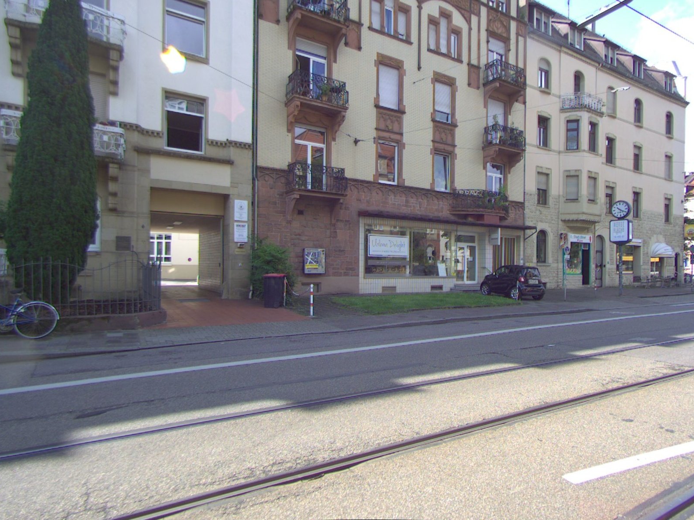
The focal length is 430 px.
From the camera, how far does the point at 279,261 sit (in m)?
15.0

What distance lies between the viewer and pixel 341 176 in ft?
62.3

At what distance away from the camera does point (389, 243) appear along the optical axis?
67.1 ft

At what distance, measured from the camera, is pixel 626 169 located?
31.2 metres

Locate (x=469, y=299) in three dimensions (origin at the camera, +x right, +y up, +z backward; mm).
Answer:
(4585, -1412, -15738)

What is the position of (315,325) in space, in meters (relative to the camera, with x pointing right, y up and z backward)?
(-0.77, -1.56, -10.64)

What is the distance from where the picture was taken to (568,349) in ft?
24.3

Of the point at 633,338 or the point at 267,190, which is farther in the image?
the point at 267,190

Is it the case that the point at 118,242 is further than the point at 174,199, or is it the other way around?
the point at 174,199

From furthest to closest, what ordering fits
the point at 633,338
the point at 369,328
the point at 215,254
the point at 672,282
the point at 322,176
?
the point at 672,282 > the point at 215,254 > the point at 322,176 > the point at 369,328 > the point at 633,338

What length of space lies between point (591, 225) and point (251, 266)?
24.0 meters

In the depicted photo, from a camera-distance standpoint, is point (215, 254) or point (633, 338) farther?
point (215, 254)

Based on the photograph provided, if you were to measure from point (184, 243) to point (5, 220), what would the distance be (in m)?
28.5

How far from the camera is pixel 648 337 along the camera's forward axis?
884 centimetres

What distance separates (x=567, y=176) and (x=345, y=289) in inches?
682

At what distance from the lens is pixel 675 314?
1327 centimetres

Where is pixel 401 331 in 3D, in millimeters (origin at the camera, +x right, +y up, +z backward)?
(1269, -1602, -9893)

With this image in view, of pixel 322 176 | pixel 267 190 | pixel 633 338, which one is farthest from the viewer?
pixel 322 176

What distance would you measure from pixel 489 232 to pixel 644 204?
18238mm

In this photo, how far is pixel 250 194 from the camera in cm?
1715

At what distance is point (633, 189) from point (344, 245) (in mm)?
26239

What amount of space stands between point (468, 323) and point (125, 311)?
8.28 m

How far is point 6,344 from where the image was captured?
779 cm
